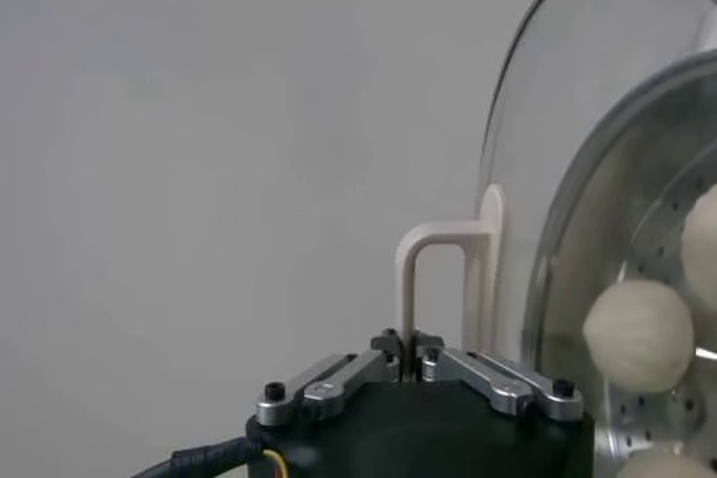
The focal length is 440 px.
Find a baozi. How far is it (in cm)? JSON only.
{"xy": [639, 335], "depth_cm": 28.6}
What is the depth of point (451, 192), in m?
0.55
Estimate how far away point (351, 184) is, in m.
0.55
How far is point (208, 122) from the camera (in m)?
0.56
